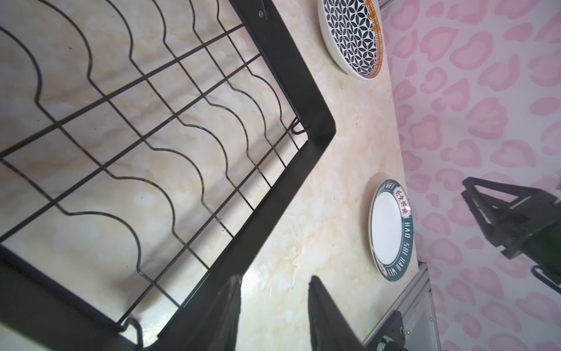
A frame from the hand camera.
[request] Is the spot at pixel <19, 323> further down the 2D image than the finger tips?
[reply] yes
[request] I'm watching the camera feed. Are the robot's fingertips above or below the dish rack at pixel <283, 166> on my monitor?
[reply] below
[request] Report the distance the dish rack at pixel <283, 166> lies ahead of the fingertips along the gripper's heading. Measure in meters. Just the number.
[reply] 0.190
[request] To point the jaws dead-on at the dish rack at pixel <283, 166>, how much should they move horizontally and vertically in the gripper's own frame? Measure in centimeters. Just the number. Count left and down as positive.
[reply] [-1.3, 2.7]
